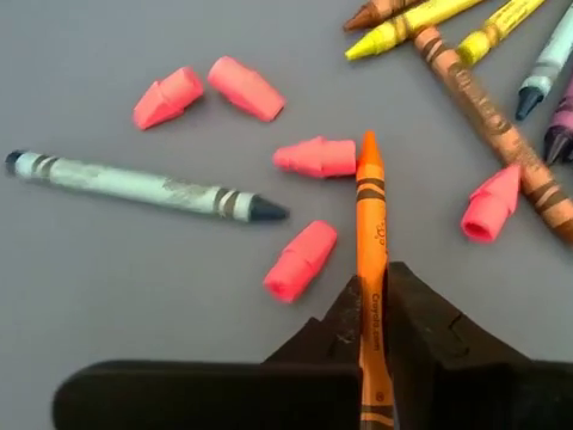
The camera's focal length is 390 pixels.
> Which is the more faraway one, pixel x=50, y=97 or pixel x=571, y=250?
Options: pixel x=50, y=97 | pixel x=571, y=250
pixel x=50, y=97
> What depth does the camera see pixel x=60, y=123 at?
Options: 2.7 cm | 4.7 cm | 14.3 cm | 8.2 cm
14.3 cm
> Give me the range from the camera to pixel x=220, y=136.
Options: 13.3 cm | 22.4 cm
13.3 cm
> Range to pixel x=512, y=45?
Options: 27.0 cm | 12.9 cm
12.9 cm
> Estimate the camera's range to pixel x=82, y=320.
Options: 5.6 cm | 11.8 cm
11.8 cm
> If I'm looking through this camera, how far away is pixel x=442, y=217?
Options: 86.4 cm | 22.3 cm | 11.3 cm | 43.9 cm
11.3 cm
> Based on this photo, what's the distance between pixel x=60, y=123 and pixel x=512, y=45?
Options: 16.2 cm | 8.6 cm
16.2 cm
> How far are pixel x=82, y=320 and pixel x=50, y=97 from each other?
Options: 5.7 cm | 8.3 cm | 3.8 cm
8.3 cm
